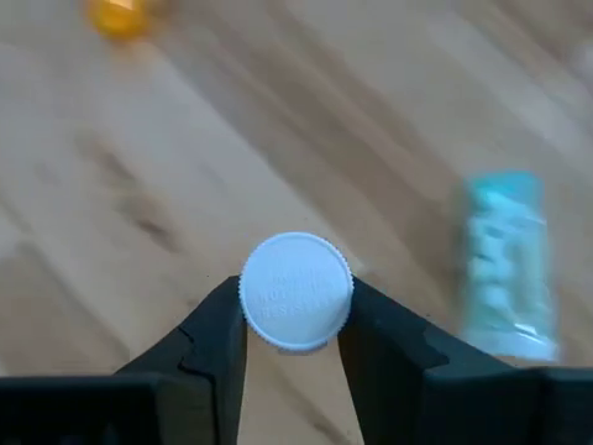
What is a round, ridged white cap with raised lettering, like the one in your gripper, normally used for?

It is normally used to close a bottle or similar container.

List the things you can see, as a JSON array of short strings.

["black gripper fingers", "round pale cap", "teal and clear packet with pale pieces", "orange-yellow object", "wood-grain surface"]

How much length does the object @ (503,267) have?

6.7 cm.

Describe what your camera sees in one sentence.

A black two-fingered gripper holds a round, pale cap with ridged edges above a wood-grain surface, with a blurry teal and clear packet of pale pieces on the right and a blurry orange-yellow object at the top left.

